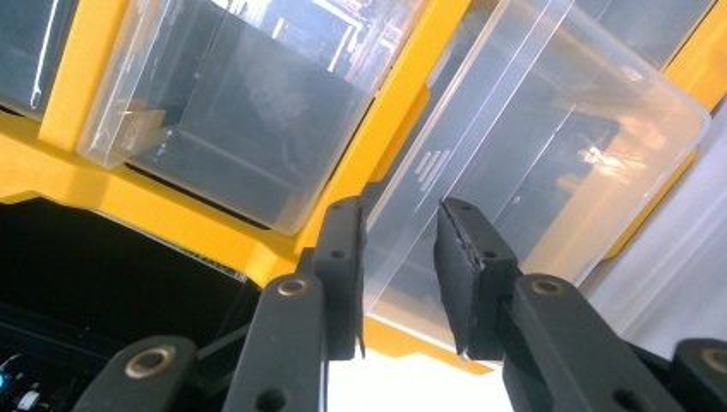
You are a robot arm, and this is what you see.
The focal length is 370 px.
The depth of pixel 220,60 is 134 mm.
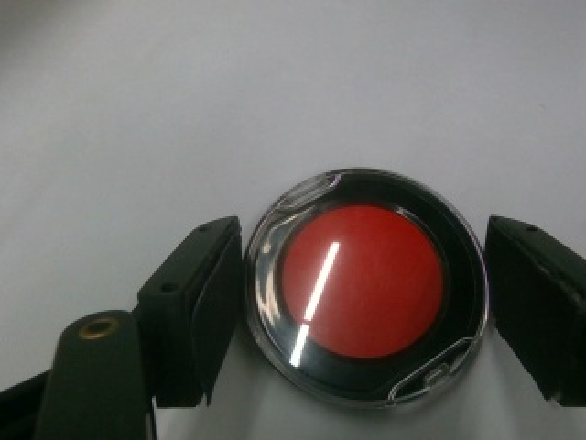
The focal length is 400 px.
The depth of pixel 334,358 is 78 mm.
